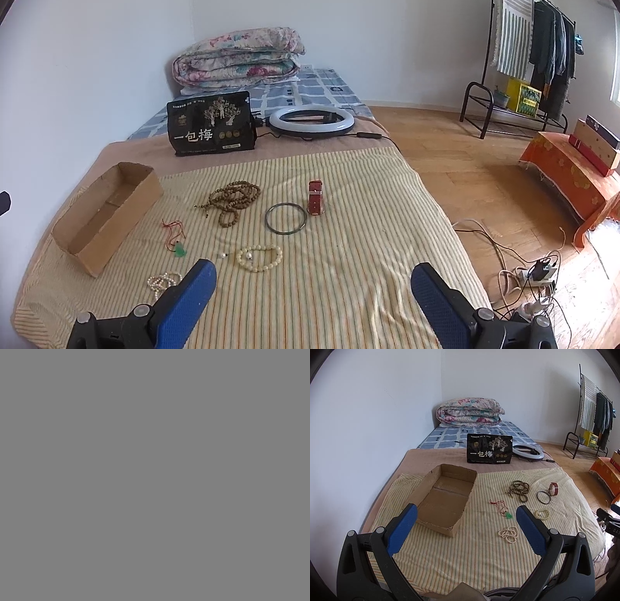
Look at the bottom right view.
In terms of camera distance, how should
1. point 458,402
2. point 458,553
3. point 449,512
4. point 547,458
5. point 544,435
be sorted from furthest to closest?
point 544,435
point 458,402
point 547,458
point 449,512
point 458,553

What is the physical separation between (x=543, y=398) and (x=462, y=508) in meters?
2.034

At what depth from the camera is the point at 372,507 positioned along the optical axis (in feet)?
1.170

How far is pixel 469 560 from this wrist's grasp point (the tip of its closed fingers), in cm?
22.6

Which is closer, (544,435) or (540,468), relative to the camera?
(540,468)

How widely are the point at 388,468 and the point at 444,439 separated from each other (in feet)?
1.777

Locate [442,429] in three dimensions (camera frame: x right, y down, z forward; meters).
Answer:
(-0.240, -0.435, 1.194)

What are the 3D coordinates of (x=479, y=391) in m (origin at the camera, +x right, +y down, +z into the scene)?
(0.195, -1.121, 1.407)

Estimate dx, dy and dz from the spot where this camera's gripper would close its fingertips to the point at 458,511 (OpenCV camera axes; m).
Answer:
(-0.021, 0.095, 0.236)

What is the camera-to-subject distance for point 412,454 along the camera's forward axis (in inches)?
26.74

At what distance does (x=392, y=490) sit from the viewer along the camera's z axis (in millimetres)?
431

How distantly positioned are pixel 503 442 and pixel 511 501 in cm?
30.8

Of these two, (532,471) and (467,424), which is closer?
(532,471)

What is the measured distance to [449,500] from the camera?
1.334 feet

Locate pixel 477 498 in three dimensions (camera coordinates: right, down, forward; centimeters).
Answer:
(4.1, 9.8, 42.0)

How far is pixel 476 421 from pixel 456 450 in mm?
670

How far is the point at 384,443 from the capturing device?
0.474 metres

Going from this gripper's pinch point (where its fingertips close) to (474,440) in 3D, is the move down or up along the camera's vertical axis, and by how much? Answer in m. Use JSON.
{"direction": "up", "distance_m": 0.183}

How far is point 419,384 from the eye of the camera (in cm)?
72.9

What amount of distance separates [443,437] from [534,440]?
5.324ft

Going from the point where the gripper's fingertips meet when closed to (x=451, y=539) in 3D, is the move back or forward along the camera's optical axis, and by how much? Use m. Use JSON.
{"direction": "forward", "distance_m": 0.166}

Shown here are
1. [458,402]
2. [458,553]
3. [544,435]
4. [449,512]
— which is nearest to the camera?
[458,553]

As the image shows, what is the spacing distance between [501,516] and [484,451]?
1.112 feet

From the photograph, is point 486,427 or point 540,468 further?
point 486,427

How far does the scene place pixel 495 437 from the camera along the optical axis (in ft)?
1.847

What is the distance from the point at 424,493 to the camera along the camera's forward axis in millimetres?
411

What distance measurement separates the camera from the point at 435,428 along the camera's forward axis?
1294 millimetres
